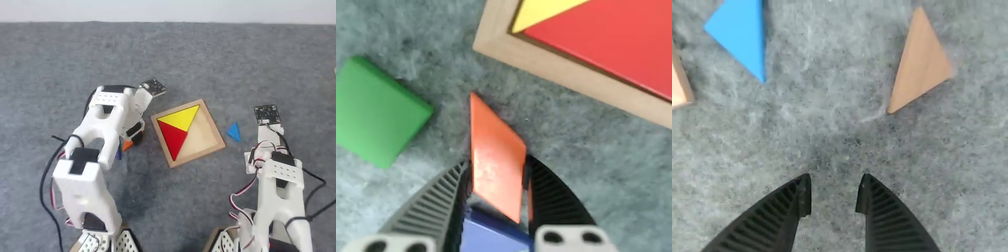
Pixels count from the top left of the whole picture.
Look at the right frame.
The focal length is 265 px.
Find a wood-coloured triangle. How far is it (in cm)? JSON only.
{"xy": [922, 61], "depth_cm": 12.2}
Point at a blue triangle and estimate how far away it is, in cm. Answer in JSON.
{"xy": [740, 32], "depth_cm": 11.7}
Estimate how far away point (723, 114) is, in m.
0.128
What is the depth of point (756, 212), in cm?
9.8
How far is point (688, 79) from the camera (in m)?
0.125
